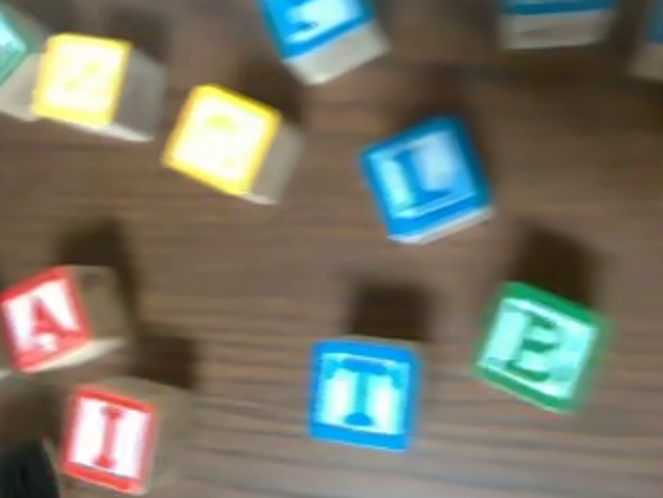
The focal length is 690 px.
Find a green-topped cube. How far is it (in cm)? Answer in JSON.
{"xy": [545, 335], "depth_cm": 19.8}
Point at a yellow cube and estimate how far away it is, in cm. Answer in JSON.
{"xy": [232, 147], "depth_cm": 22.6}
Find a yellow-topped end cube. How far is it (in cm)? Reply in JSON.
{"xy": [86, 60], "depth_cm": 24.3}
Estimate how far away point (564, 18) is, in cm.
21.0
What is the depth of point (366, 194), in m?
0.245
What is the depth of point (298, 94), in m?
0.255
